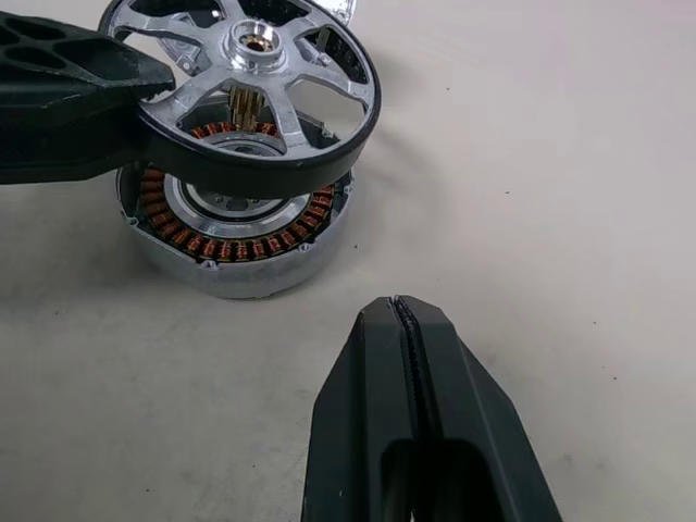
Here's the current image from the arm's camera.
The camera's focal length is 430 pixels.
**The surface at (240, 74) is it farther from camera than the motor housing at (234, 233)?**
no

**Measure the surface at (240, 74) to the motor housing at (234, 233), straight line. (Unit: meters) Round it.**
0.05 meters

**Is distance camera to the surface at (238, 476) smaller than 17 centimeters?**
yes

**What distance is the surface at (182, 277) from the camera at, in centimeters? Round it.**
16 centimeters

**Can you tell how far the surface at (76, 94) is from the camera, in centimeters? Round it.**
9 centimeters

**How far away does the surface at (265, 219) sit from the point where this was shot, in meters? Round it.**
0.16 meters

